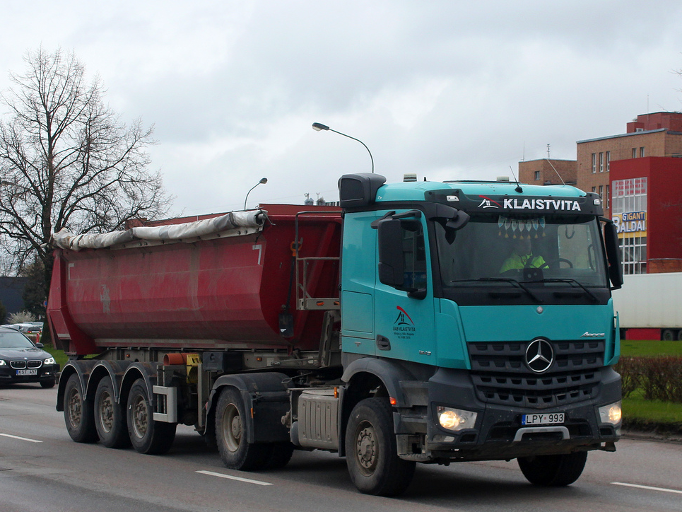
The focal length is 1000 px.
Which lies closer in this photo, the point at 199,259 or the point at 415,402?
the point at 415,402

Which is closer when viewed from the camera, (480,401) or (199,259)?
(480,401)

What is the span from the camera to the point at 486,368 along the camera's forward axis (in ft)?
28.7

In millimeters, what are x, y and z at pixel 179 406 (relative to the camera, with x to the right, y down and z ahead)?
(-2064, 1933, 12875)

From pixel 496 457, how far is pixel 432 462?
58 centimetres

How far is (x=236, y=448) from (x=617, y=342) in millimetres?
4602

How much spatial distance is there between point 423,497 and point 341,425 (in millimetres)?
1064

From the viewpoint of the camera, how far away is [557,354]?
897 centimetres

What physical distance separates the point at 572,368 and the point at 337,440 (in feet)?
8.01

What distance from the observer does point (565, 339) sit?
904cm

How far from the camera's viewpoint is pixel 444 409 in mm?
8686

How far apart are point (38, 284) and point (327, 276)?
194 feet

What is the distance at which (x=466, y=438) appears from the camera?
28.4 feet

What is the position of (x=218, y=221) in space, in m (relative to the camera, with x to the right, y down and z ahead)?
(-1.42, -0.40, 11.66)

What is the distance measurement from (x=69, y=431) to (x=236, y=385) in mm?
4993

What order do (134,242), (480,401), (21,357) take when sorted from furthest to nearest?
(21,357)
(134,242)
(480,401)

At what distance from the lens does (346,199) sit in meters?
10.1

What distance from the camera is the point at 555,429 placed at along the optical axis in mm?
8890

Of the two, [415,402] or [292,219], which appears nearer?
[415,402]

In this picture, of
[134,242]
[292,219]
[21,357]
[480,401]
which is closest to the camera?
[480,401]

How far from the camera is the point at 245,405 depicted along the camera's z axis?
36.6 feet

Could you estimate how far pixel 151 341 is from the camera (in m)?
14.1

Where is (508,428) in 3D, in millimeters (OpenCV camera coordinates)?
(1468, 1508, 8771)
